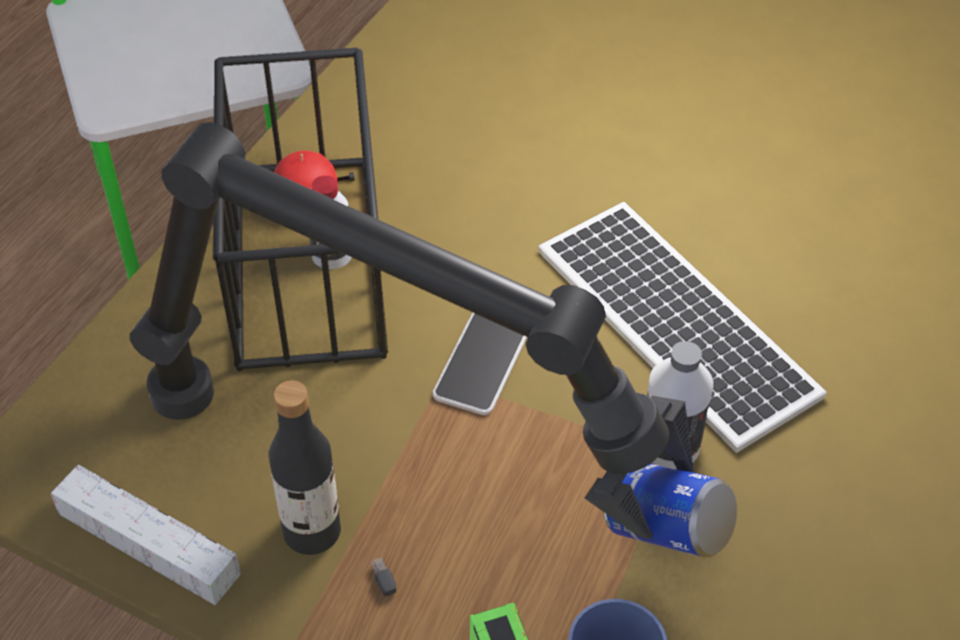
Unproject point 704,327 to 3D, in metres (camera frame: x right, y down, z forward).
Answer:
(0.255, 0.009, 1.665)

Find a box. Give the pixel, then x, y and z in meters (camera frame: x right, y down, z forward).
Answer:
[147, 534], at (-0.331, 0.214, 1.458)

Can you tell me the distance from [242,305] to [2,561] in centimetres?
112.7

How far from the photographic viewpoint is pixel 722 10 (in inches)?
81.27

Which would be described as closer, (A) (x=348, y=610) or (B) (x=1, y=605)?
(A) (x=348, y=610)

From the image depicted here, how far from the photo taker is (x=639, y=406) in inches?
51.35

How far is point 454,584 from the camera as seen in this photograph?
1.467m

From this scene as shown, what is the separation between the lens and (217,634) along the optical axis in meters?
1.431

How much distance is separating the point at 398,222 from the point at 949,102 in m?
0.756

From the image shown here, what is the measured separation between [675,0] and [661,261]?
20.47 inches

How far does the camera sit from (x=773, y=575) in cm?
147.6

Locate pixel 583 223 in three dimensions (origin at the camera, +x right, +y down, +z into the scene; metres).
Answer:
(0.126, -0.117, 1.774)

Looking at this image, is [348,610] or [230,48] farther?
[230,48]

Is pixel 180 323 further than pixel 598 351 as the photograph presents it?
Yes

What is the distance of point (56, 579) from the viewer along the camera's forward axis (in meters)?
2.542

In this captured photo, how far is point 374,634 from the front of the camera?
1431 mm

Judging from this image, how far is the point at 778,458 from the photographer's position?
1569mm

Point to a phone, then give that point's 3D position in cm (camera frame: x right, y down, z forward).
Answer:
[479, 366], at (-0.1, 5.2, 163.7)

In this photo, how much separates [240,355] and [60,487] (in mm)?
248
